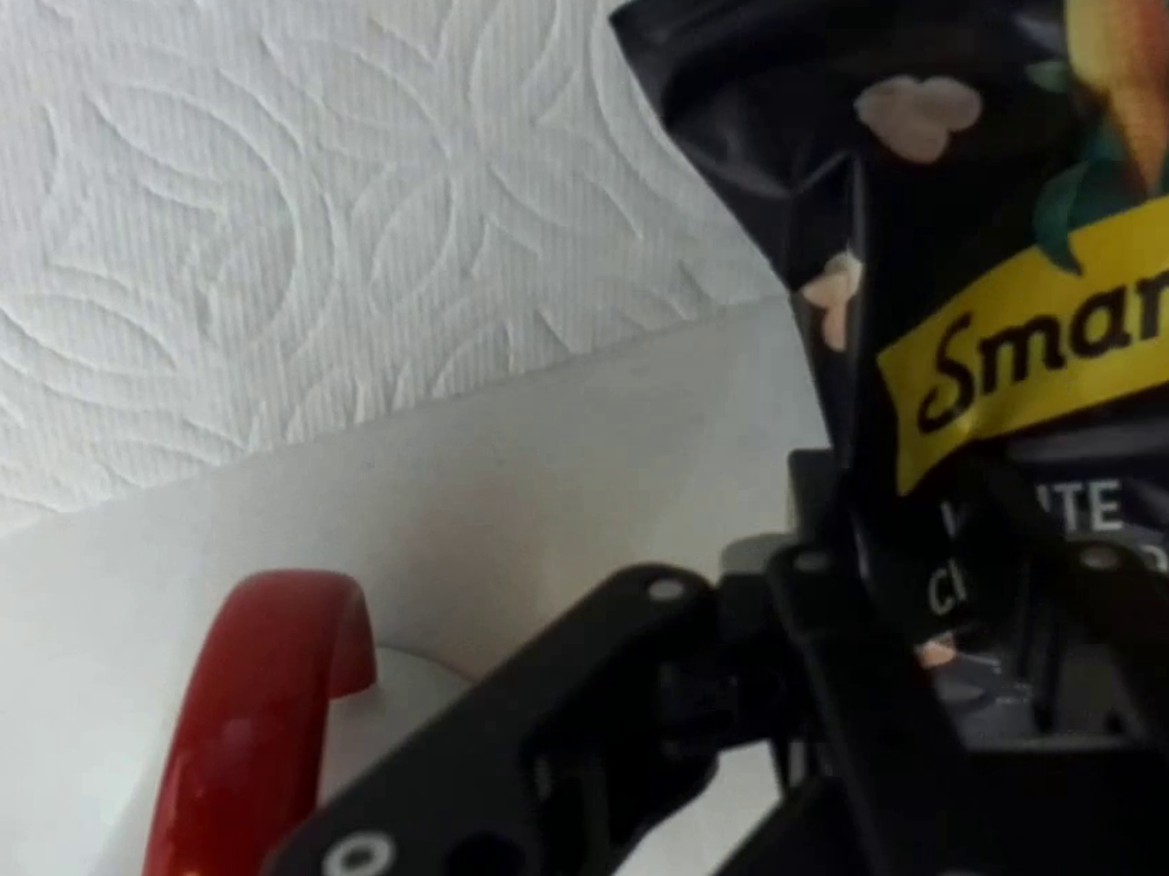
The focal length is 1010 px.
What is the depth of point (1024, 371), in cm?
15.4
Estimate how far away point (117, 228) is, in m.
0.159
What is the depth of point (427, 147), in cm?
16.4
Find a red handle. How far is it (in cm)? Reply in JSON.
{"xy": [263, 721], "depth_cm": 11.6}
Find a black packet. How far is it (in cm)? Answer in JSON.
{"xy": [1142, 297], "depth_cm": 15.4}
